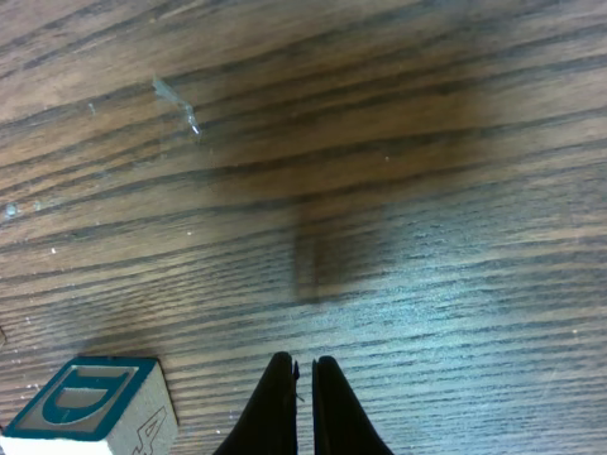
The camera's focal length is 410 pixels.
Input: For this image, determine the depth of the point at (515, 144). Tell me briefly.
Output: The point at (515, 144) appears at a camera distance of 87 mm.
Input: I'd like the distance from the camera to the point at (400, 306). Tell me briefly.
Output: In camera coordinates, the point at (400, 306) has a depth of 107 mm.
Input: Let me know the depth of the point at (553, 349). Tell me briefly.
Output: The estimated depth of the point at (553, 349) from the camera is 106 mm.
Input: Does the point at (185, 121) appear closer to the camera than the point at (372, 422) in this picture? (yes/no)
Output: Yes.
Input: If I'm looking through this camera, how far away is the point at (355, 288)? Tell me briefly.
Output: From the lens, the point at (355, 288) is about 107 mm away.
